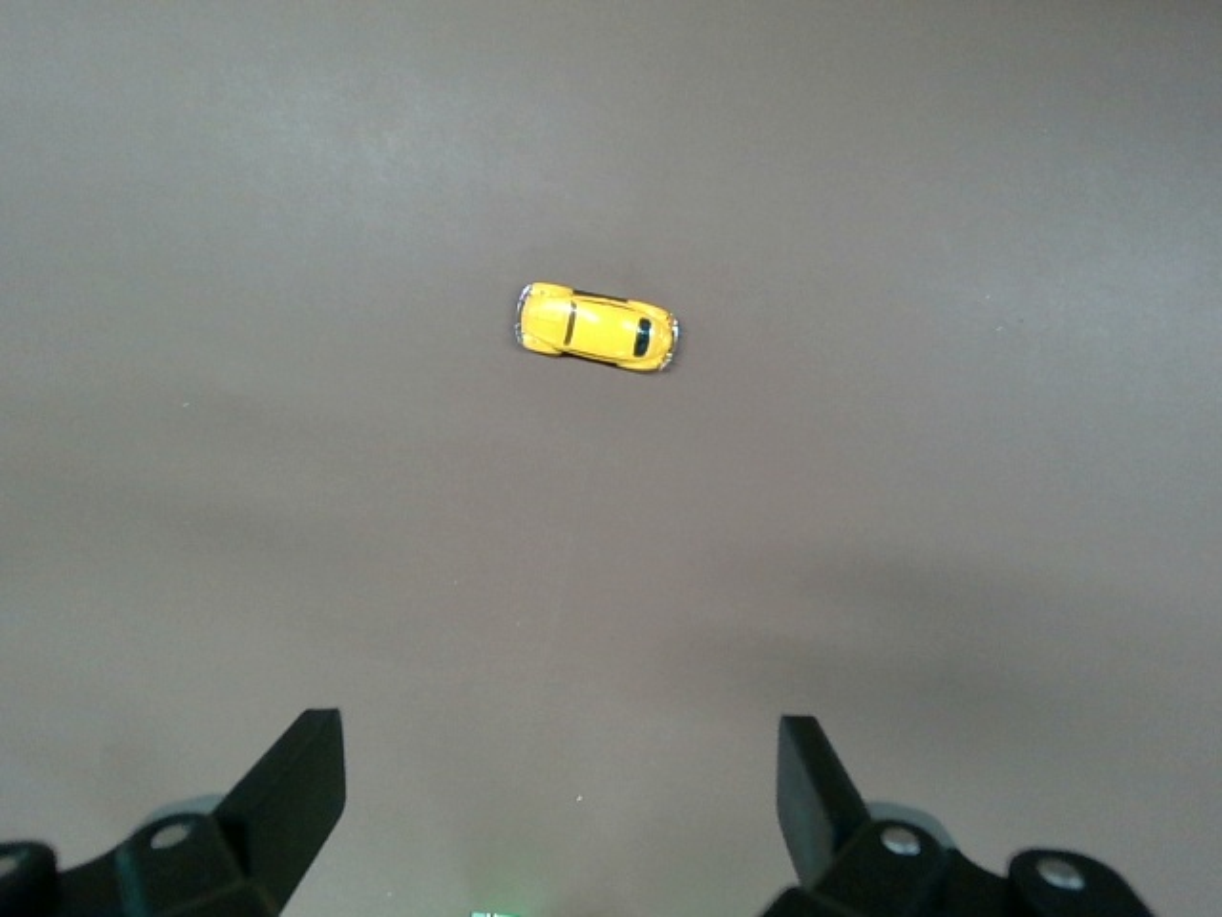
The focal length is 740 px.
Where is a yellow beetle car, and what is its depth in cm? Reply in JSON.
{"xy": [562, 319], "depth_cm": 50.2}
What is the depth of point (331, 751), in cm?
14.4
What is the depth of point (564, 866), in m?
0.606
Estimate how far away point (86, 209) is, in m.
0.541
